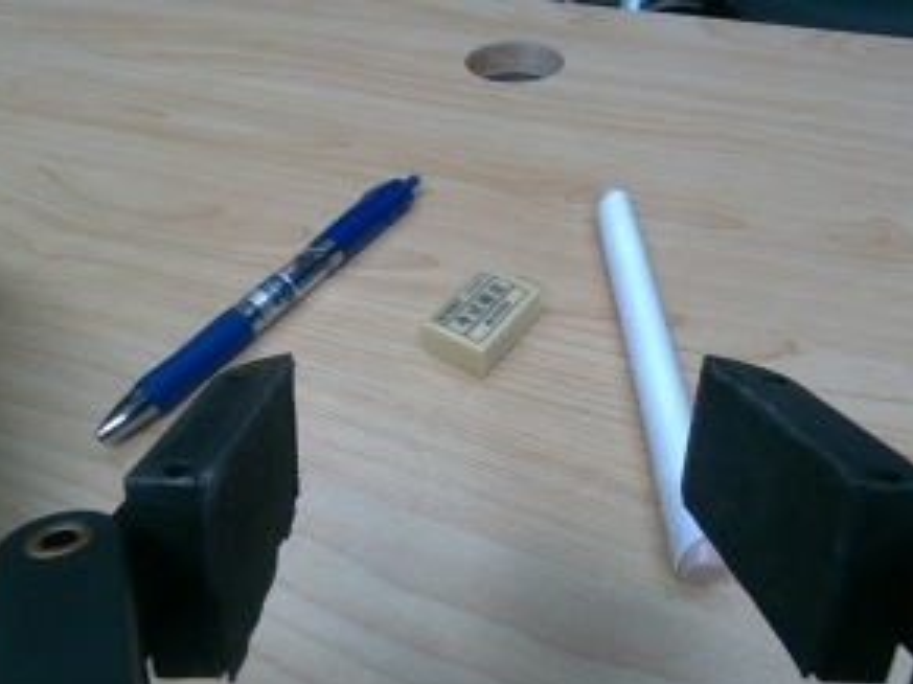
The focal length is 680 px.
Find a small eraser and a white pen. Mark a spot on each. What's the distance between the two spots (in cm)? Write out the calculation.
Small eraser: pixel (475, 327), depth ≈ 19.8 cm
White pen: pixel (663, 403), depth ≈ 18.0 cm
Gap in the image plane ≈ 5.3 cm
Depth gap = 19.8 − 18.0 = 1.8 cm
Straight-line distance = √(gap in the image plane² + depth gap²) = √(5.3² + 1.8²) = 5.6 cm
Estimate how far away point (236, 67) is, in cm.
35.7
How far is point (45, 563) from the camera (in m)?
0.063
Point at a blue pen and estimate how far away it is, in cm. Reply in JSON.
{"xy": [164, 384], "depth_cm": 19.4}
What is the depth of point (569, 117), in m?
0.305
